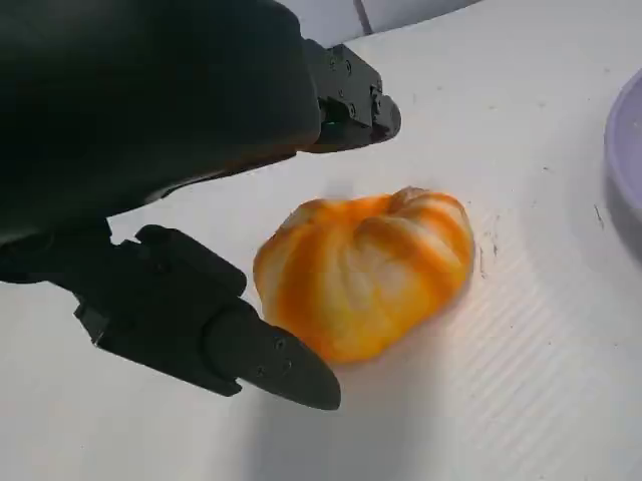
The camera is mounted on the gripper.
Report the depth value at the point at (618, 72). (Unit: inches) Round it. -> around 10 inches
Please report the distance between the lens and the roll located at (371, 272). (Unit: inches) Round it. -> around 7 inches
Estimate the camera's range to the point at (294, 306). (Unit: inches) Round it. -> around 7 inches
Tell me the depth offset from the point at (599, 222) to the point at (465, 43). (Unit: inches) Round it. -> around 7 inches
please estimate depth for the point at (455, 90)
(Unit: inches) Round it. -> around 12 inches
How far away does the point at (513, 319) sit from the point where this was shot? (Unit: inches) Round it. -> around 7 inches
From where this photo was taken, how far away is the point at (356, 442)? (Unit: inches) Round it. -> around 7 inches
distance the point at (455, 90) and the point at (513, 319)
(Unit: inches) Round it. -> around 8 inches
